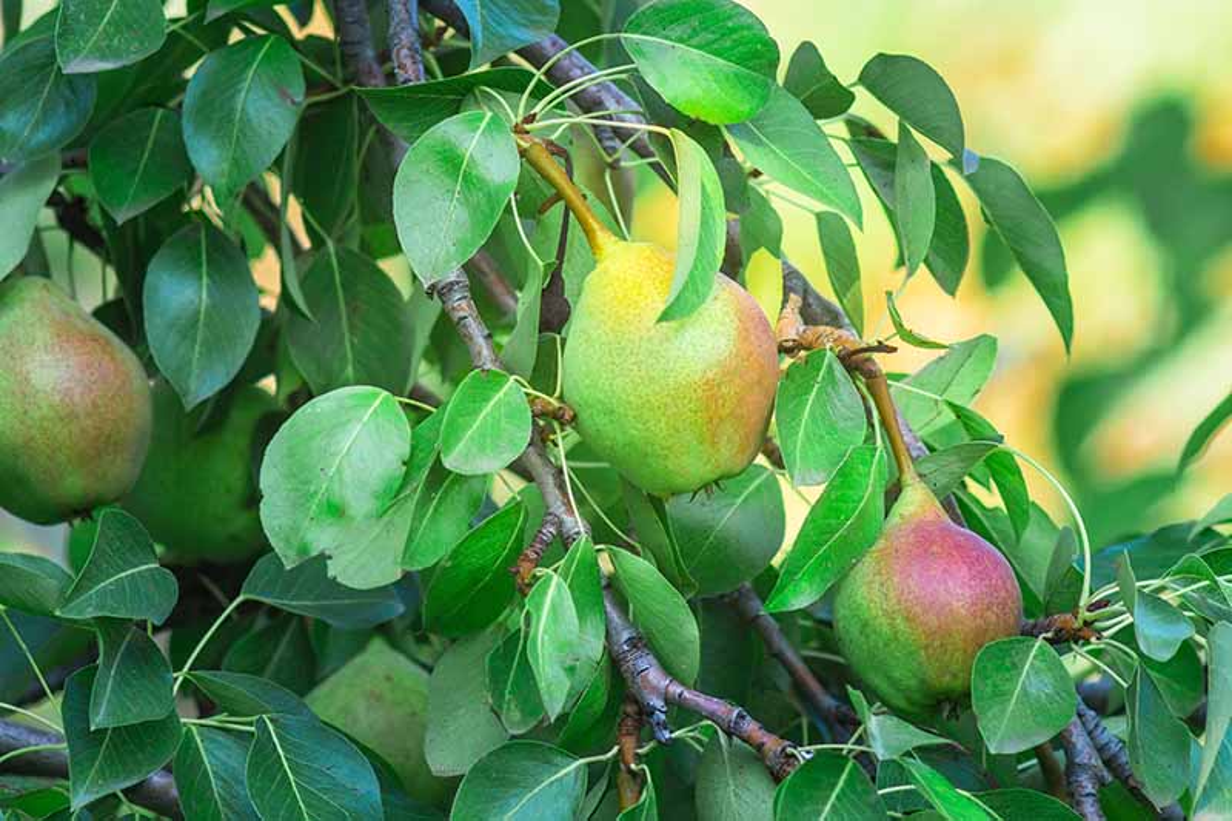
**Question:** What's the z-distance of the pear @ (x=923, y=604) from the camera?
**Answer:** 32.1 in

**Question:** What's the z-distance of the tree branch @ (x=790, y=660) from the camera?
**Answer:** 39.3 in

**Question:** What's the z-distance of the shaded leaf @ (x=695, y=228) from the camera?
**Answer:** 30.1 in

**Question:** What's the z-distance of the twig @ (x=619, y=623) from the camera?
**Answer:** 32.6 in

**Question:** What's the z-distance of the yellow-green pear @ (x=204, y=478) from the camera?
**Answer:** 42.8 in

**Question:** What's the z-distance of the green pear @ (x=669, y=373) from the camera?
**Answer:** 30.8 in

